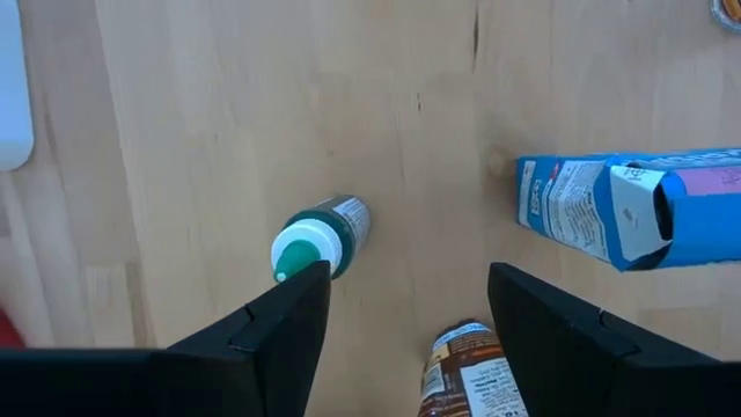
(1) Quick one, camera's view: which side of the brown jar at (469, 371) is closer to the gripper, right or left?
Solution: left
(2) Scanning the photo from left to right, which object comes up first: the green-capped bottle at (318, 236) or the brown jar at (469, 371)?
Solution: the green-capped bottle
